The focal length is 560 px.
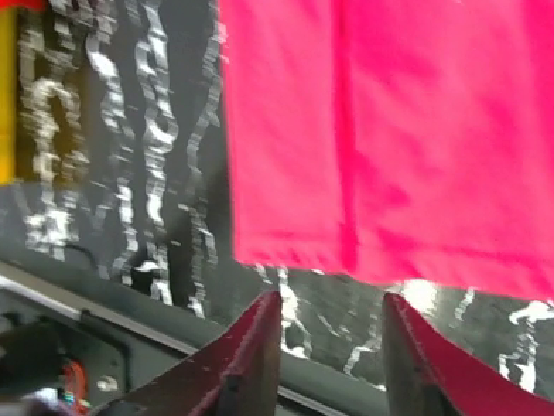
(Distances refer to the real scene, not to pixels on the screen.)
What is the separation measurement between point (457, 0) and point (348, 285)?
0.17 m

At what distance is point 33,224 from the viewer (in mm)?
538

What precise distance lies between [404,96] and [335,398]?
201 millimetres

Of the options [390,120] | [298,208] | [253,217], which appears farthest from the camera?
[253,217]

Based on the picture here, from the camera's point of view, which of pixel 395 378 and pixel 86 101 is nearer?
pixel 395 378

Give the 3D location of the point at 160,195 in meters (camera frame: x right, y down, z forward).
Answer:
(-0.087, -0.009, 0.430)

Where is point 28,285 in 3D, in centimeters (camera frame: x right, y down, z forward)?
(-23.8, 7.5, 55.7)

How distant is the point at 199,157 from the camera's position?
40.0cm

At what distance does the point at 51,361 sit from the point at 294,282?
266 mm

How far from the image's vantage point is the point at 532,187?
0.849 ft

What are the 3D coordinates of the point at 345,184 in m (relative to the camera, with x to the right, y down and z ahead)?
(0.040, -0.013, 0.318)

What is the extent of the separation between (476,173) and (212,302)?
222 millimetres

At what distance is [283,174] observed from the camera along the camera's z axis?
0.35 m

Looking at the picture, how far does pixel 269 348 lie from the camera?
0.396 feet

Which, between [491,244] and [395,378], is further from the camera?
[491,244]

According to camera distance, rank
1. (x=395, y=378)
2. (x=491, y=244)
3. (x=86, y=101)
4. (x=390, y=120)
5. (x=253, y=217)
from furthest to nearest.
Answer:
(x=86, y=101) → (x=253, y=217) → (x=390, y=120) → (x=491, y=244) → (x=395, y=378)

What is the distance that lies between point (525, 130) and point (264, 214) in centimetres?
17.0

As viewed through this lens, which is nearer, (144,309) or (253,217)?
(253,217)

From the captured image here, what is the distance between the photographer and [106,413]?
75 millimetres

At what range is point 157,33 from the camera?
406mm

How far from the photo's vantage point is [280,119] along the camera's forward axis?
0.34 m

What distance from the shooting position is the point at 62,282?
530 millimetres

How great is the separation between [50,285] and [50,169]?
115 mm
